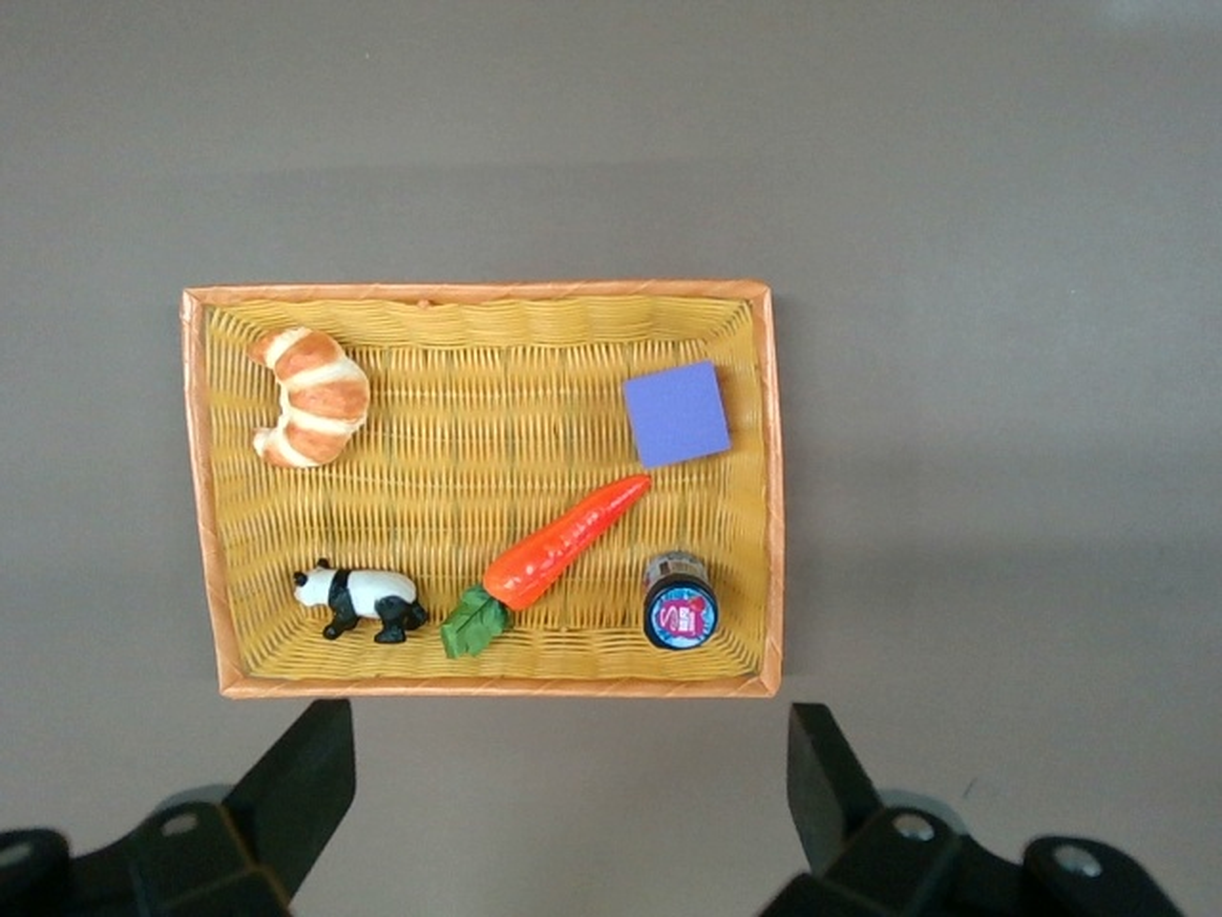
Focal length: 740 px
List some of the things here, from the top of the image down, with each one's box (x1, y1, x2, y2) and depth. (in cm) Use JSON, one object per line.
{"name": "yellow wicker basket", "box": [181, 281, 785, 697], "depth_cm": 55.4}
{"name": "croissant", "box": [248, 327, 370, 468], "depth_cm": 50.5}
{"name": "blue square block", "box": [624, 361, 731, 468], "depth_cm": 49.0}
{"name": "orange carrot", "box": [483, 474, 651, 611], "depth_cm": 53.0}
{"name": "panda figurine", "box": [292, 558, 428, 644], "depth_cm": 53.7}

